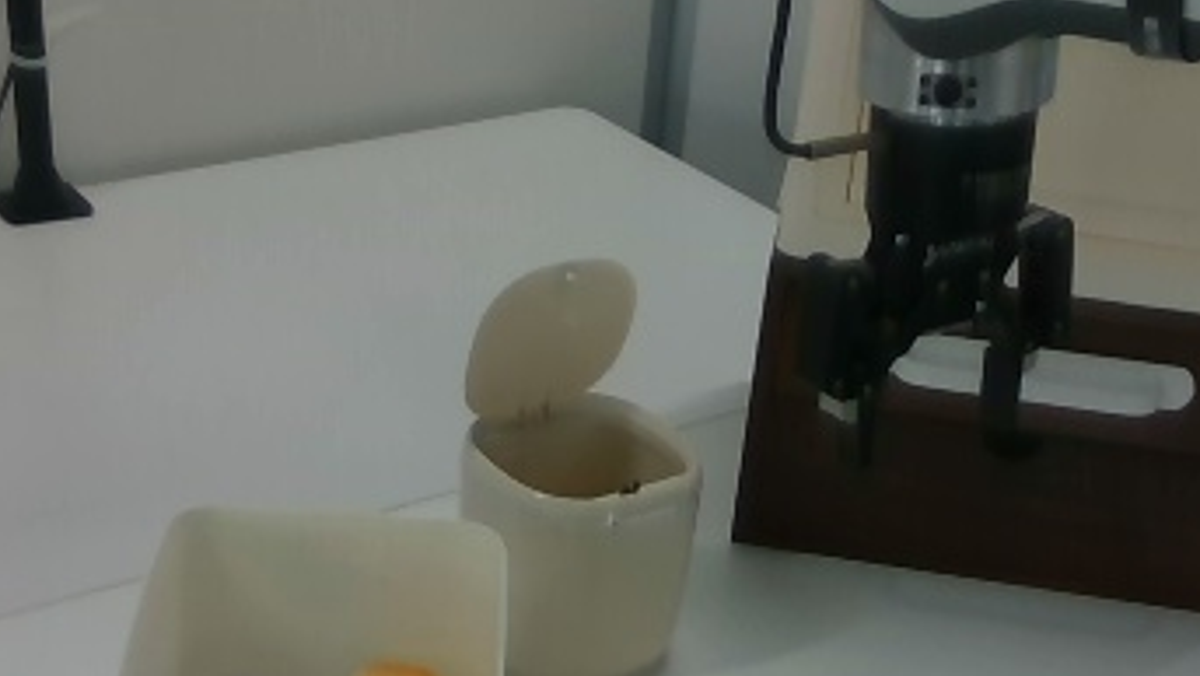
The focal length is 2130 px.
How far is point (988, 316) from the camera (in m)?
1.015
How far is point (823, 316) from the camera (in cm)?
95.7
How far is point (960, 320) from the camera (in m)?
0.995
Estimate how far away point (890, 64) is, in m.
0.916
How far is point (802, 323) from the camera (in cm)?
97.1
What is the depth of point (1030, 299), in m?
1.039
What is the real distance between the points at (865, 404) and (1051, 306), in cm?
11.1
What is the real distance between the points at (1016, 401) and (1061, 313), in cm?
4.7
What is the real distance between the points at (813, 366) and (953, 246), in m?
0.084
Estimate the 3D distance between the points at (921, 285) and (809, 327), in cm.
5.5
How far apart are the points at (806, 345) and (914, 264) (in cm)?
6.0
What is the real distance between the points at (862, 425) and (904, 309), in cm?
5.7
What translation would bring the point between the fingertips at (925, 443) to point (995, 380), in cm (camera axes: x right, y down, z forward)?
3.6, -3.2, 1.0
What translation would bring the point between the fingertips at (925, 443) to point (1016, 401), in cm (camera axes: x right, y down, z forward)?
4.5, -2.1, 0.5
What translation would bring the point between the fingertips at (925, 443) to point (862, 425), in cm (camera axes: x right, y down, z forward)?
-3.5, -0.4, -4.2
